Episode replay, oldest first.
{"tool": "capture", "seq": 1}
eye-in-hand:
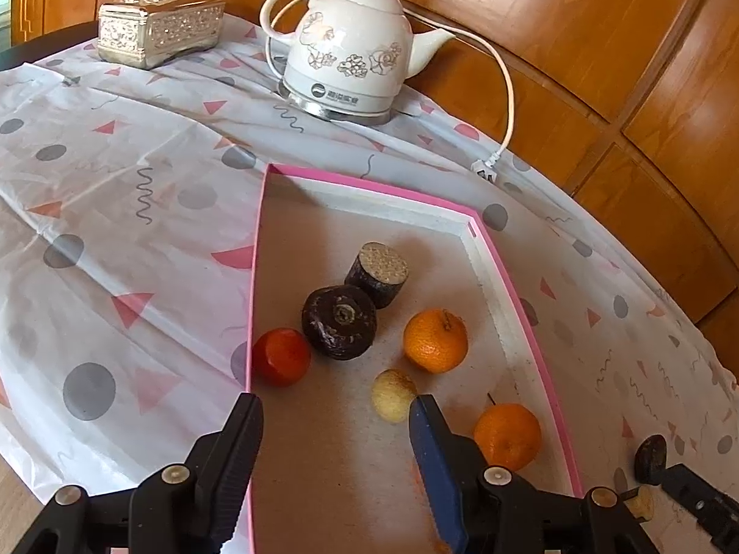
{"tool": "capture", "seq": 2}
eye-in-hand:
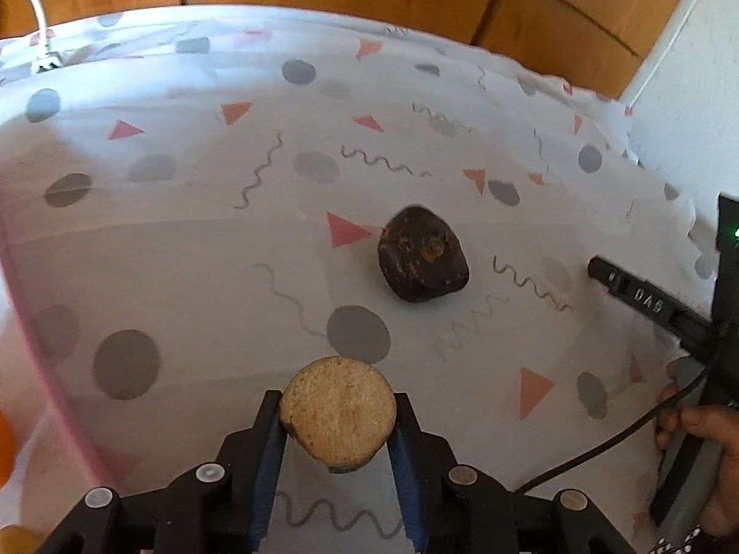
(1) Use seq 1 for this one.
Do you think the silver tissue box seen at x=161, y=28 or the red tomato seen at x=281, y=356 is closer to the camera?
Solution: red tomato
